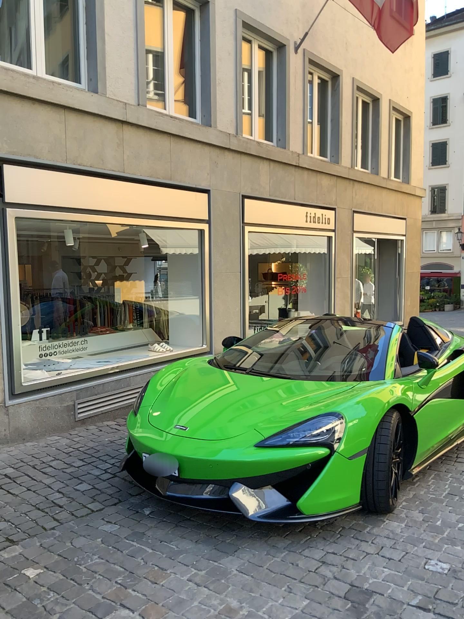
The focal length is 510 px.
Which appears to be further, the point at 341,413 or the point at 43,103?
the point at 43,103

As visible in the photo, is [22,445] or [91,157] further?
[91,157]

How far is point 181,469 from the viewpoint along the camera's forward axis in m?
2.94

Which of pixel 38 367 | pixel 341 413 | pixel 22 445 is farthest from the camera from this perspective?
pixel 38 367

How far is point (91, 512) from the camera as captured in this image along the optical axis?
3.19 metres

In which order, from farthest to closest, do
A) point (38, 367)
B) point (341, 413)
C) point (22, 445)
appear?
point (38, 367) > point (22, 445) > point (341, 413)

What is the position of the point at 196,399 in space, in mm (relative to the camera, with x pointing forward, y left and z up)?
(3404, 234, -638)

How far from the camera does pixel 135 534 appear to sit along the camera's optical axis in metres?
2.90

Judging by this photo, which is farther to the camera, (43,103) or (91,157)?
(91,157)

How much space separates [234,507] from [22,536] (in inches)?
48.0

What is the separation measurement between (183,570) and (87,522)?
33.0 inches

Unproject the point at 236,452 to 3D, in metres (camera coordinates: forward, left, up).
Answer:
(2.82, -0.03, -0.82)

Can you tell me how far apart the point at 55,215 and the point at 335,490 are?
129 inches

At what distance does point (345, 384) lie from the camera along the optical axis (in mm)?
3393

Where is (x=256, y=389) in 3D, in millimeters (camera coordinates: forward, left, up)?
(3369, -165, -568)

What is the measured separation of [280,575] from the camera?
8.06 ft

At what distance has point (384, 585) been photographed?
7.80 feet

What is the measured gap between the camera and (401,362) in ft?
14.6

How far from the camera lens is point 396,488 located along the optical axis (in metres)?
3.48

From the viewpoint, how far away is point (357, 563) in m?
2.56

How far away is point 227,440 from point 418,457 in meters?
1.65

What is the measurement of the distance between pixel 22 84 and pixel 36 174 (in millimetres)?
724

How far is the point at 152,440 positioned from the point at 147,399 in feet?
1.95
